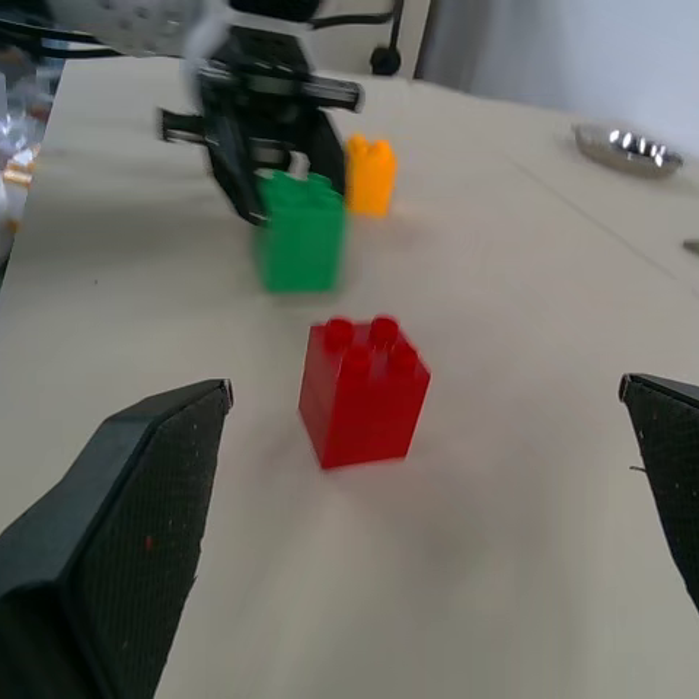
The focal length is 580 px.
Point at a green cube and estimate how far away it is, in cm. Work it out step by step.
Pixel: (300, 246)
Edges: (299, 179), (299, 291)
Size in the image = 291 − 179 = 112 px
Real size ≈ 5.0 cm
Distance from the camera = focal length × real size / size in the image = 580 × 5.0 / 112 = 25.9 cm
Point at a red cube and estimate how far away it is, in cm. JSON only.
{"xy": [364, 379], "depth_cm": 17.3}
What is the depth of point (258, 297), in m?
0.264
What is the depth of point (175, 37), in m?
0.310
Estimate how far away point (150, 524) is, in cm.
6.9
